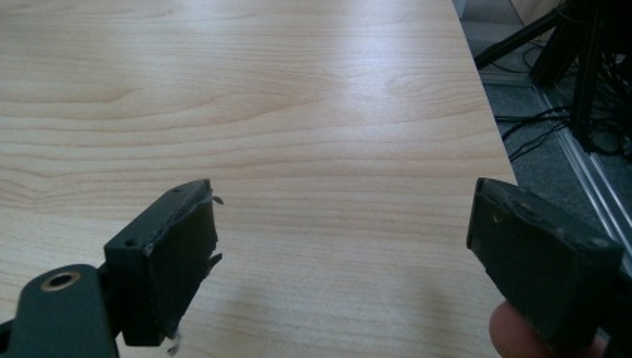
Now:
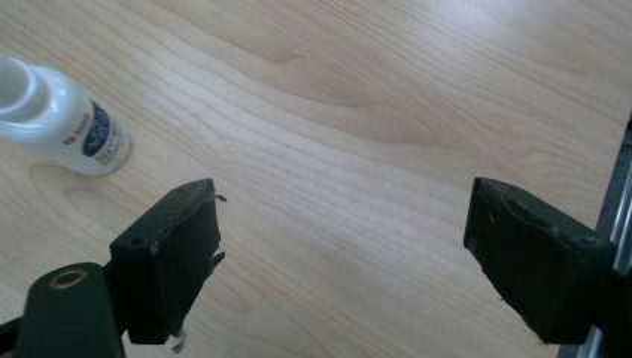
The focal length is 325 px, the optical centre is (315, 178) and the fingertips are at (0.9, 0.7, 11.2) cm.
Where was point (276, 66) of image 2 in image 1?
[111, 103]
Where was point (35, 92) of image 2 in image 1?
out of view
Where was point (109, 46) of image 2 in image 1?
out of view
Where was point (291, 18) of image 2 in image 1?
[122, 68]
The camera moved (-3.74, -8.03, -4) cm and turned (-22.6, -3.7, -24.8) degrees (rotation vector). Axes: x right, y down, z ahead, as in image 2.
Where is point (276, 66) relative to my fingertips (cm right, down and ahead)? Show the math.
Match in image 1: (111, 103)
Lens distortion: small
With the camera's turn undone = (111, 103) rotated by (22.6, 3.7, 24.8) degrees = (183, -145)
Shift in y = -145 − 66 = -211 px
Pixels from centre = -145 − 178 = -323 px
Depth = (focal length × move down − pixels from centre × move ahead) / shift = (325 × (-8.03) − (-323) × (-4)) / (-211) = (-2609.75 − 1292) / (-211) = -3901.75 / (-211) = 18.5 cm
Right of the camera = (x − centre x) × depth / focal length = (276 − 315) × 18.5 / 325 = -2.2 cm
Down from the camera = (y − centre y) × depth / focal length = (66 − 178) × 18.5 / 325 = -6.4 cm
From the fingertips = (right, down, depth) − fingertips = (-2.2, -6.4, 18.5) − (0.9, 0.7, 11.2) = (-3.1, -7.1, 7.3) cm
Between the fingers? no
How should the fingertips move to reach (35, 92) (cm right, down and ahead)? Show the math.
Match in image 1: out of view, so can't triangulate
Depth by eye ≈ 10.6 cm
Right of the camera = (x − centre x) × depth / focal length = (35 − 315) × 10.6 / 325 = -9.1 cm
Down from the camera = (y − centre y) × depth / focal length = (92 − 178) × 10.6 / 325 = -2.8 cm
From the fingertips = (right, down, depth) − fingertips = (-9.1, -2.8, 10.6) − (0.9, 0.7, 11.2) = (-10.0, -3.5, -0.6) cm
Between the fingers? no
